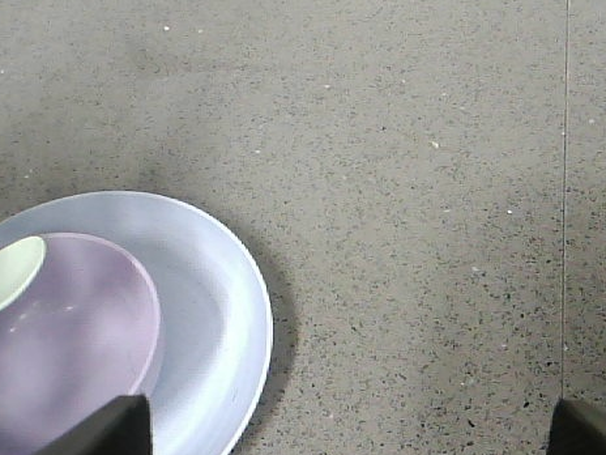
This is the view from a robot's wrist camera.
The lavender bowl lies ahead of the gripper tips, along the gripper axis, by 0.239 meters.
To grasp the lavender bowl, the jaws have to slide left.
